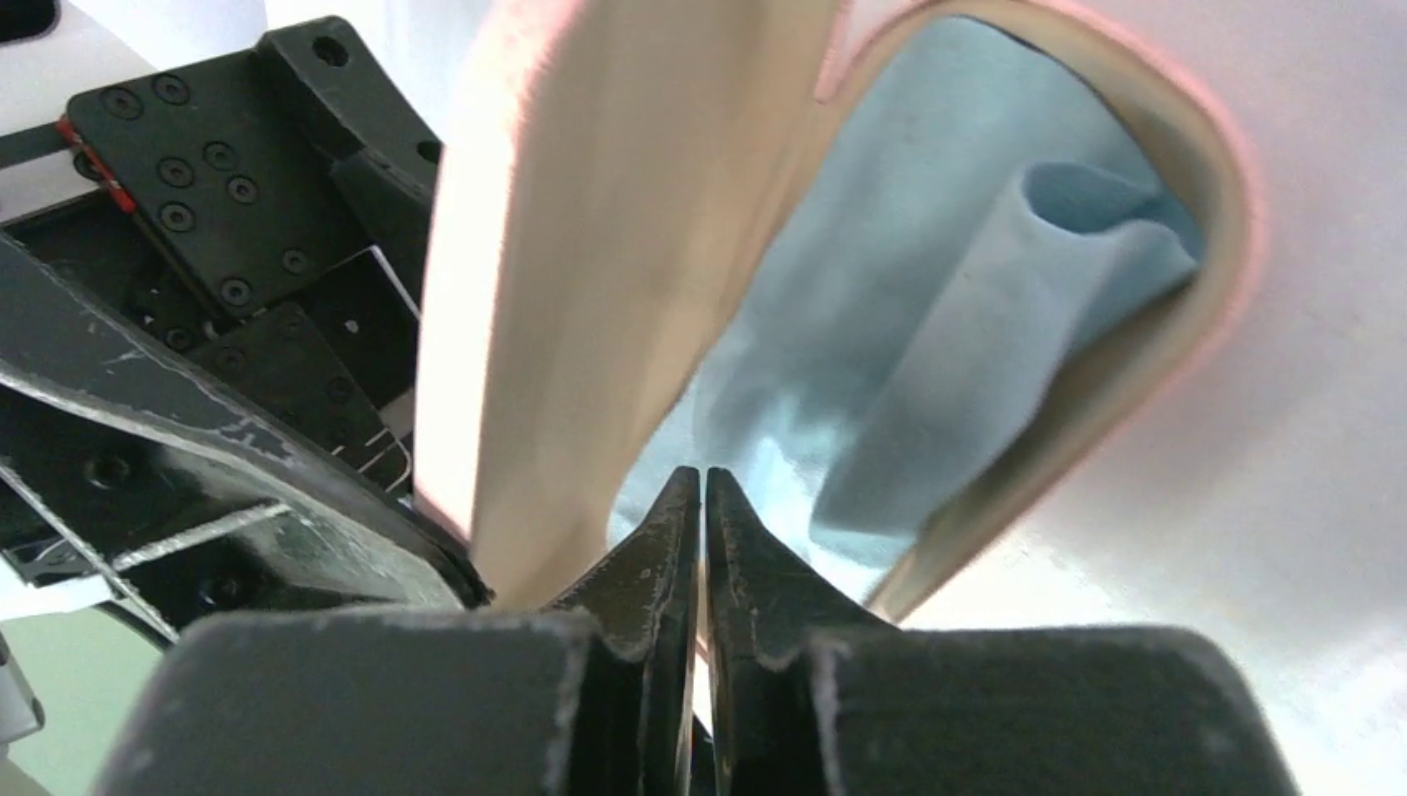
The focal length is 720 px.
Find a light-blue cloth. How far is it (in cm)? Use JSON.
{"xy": [959, 332], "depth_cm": 10.0}
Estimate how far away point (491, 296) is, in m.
0.070
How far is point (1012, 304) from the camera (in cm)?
9.1
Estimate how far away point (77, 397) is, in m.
0.108
